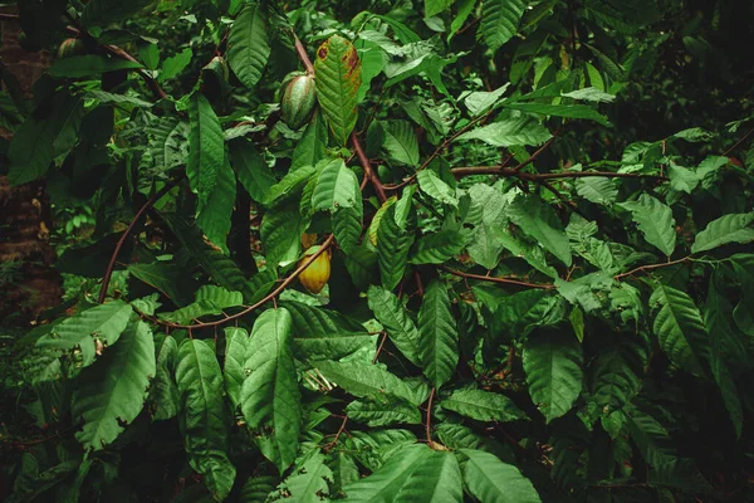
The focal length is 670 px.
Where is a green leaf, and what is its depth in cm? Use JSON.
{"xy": [273, 389], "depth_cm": 113.3}
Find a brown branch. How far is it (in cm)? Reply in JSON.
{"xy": [543, 176], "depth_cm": 147.5}
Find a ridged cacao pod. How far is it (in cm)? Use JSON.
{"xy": [298, 101], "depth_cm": 136.1}
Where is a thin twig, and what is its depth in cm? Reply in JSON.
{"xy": [126, 237], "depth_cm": 133.9}
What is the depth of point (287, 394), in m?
1.132
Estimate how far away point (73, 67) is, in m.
1.294
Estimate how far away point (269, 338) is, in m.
1.158
